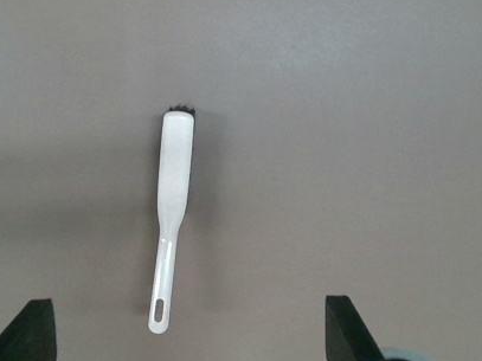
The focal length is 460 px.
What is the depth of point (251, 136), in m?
0.62
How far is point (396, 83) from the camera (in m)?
0.61
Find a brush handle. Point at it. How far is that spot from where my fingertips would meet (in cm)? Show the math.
Where the fingertips would meet: at (190, 304), depth ≈ 16.4 cm
Brush handle: at (166, 247), depth ≈ 59.4 cm
Forward = object depth - fingertip depth = 59.4 - 16.4 = 43.0 cm
Right of the fingertips ≈ -6.0 cm
Down from the fingertips ≈ 8.3 cm
Straight-line distance = √(forward² + right² + down²) = √(43.0² + (-6.0)² + 8.3²) = 44.2 cm
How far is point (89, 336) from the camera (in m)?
0.66
